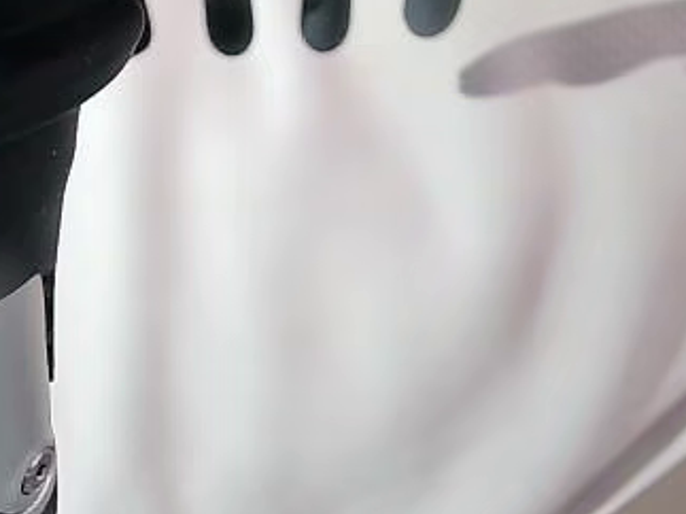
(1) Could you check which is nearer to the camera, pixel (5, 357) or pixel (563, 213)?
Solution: Pixel (5, 357)
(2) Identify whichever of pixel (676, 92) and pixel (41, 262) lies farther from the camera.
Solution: Pixel (676, 92)
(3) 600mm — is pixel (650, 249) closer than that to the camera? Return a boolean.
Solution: True
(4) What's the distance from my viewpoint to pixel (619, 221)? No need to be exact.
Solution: 238mm
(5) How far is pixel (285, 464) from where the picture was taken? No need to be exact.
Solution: 236mm
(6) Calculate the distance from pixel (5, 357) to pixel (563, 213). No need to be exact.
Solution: 196mm
